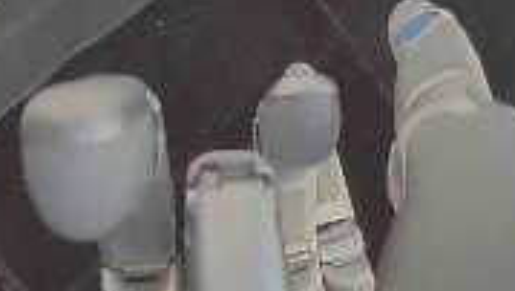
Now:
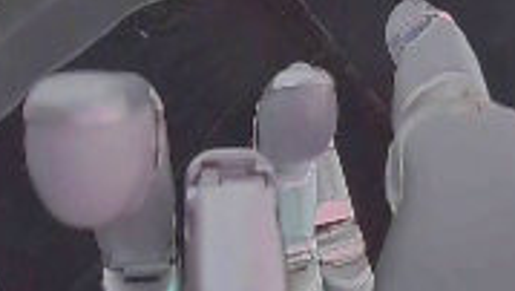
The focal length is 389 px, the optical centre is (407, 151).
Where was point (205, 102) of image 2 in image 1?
[219, 91]
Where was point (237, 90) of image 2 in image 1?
[249, 81]
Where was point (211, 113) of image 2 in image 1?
[224, 104]
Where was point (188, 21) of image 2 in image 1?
[203, 12]
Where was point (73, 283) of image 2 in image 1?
[84, 268]
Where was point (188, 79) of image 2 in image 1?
[203, 68]
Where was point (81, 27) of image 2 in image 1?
[109, 8]
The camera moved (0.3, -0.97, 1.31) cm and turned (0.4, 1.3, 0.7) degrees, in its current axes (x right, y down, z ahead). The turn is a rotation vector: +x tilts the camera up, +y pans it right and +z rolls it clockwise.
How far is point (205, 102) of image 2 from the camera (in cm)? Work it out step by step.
Match in image 1: (219, 91)
Lens distortion: too large to triangulate
Depth ≈ 73.1 cm
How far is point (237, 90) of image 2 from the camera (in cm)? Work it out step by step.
Match in image 1: (249, 81)
Lens distortion: too large to triangulate
Depth ≈ 78.2 cm
